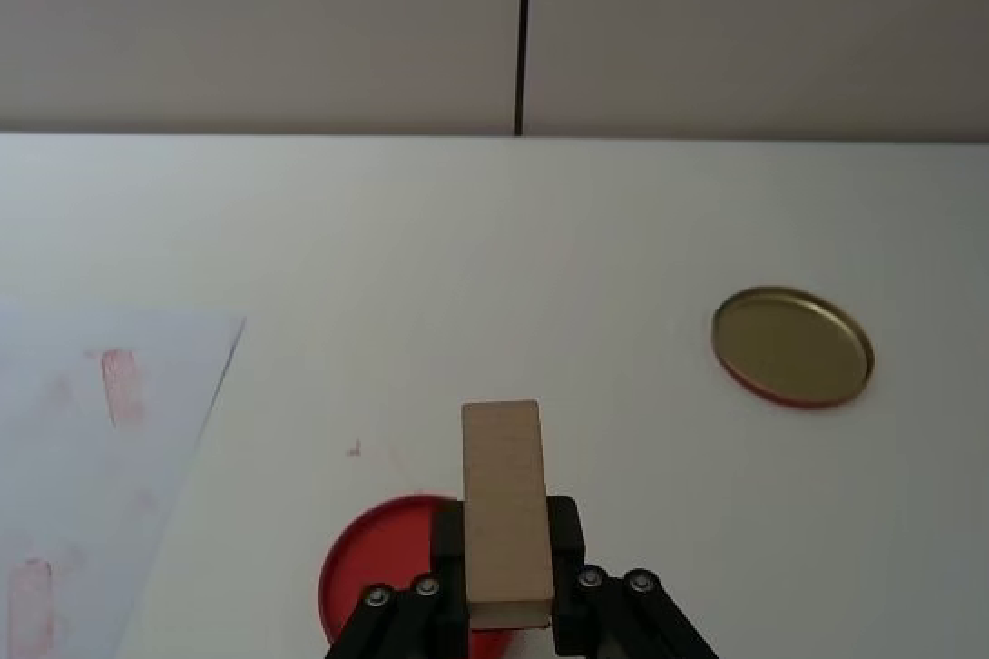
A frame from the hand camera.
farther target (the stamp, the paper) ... paper
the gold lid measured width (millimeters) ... 67
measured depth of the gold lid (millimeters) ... 308
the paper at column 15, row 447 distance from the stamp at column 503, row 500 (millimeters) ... 214
